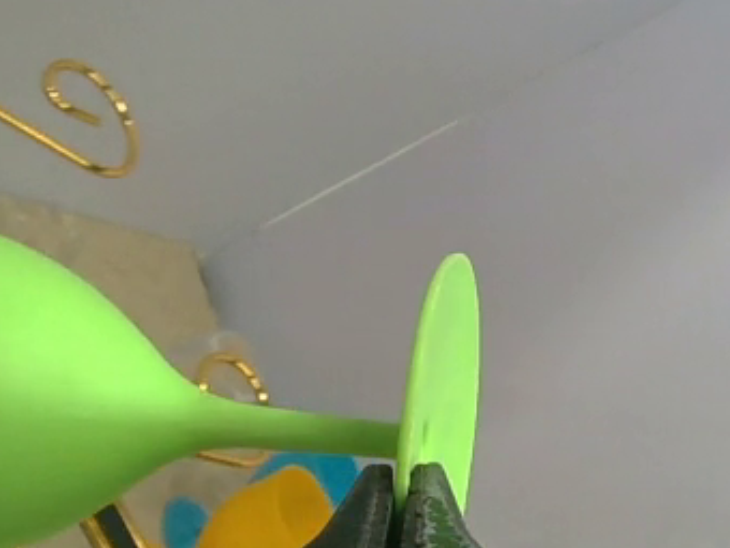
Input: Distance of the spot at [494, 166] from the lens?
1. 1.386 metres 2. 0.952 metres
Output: 2.
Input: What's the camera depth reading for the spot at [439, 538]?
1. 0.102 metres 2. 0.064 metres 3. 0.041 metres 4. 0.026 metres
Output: 1.
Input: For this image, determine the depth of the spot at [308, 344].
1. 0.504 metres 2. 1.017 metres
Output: 2.
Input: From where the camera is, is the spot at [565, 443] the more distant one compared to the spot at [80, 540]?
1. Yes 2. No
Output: 1.
